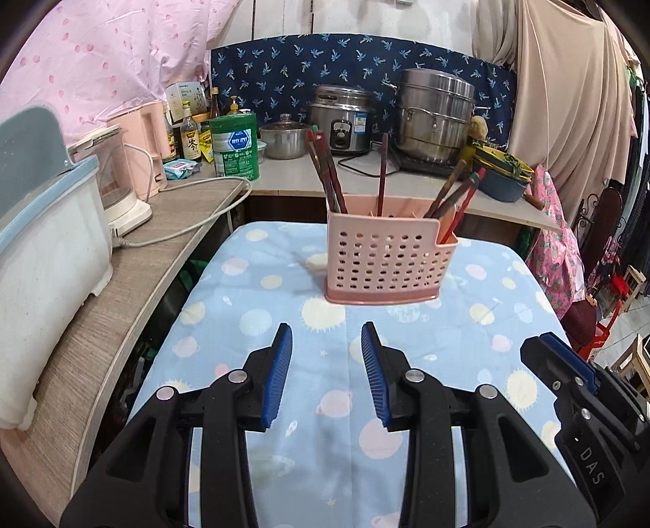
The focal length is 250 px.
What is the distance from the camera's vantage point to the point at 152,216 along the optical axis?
0.440m

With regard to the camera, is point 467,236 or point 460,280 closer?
point 460,280

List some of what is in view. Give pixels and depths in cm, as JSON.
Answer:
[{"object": "pink utensil caddy", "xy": [386, 260], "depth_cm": 31.8}]

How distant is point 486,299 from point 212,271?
48.8 cm

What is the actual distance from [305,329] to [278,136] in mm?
672

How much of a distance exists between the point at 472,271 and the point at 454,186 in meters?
0.422

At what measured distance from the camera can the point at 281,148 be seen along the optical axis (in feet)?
2.541

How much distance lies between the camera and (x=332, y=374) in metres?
0.278

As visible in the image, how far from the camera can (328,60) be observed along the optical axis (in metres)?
0.807

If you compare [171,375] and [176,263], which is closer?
[171,375]

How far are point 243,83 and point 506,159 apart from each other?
112.5cm

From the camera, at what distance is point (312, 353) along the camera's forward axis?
30.0 cm

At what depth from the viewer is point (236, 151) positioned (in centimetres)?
55.7

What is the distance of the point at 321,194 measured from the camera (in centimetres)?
60.4

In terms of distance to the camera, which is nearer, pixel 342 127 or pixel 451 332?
pixel 451 332

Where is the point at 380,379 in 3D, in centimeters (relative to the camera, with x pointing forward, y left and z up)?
(8.1, -1.9, -4.1)

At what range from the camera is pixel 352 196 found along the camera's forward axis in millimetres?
327

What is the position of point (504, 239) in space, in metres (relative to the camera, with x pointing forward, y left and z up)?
(0.773, -0.679, 0.092)
